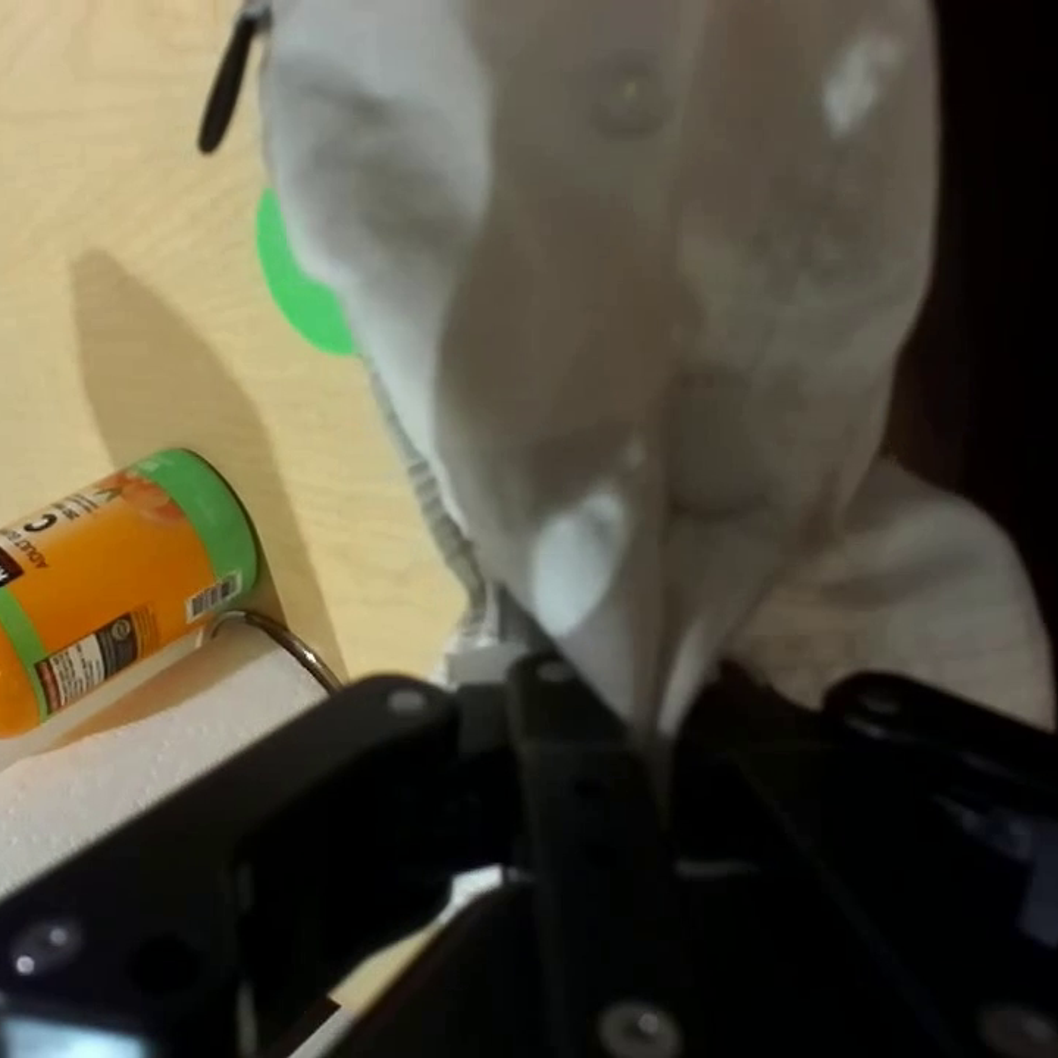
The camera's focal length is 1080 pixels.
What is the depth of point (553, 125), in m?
0.124
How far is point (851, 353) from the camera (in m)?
0.131
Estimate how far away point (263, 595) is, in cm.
56.7
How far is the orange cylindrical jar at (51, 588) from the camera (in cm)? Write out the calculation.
Physical size ≈ 8.3 cm
Opposite edges: (14, 522), (104, 679)
Apparent size = sqrt((104 - 14)^2 + (679 - 522)^2) = 181 px
Distance = focal length * physical size / apparent size = 1080 * 8.3 / 181 = 49.5 cm
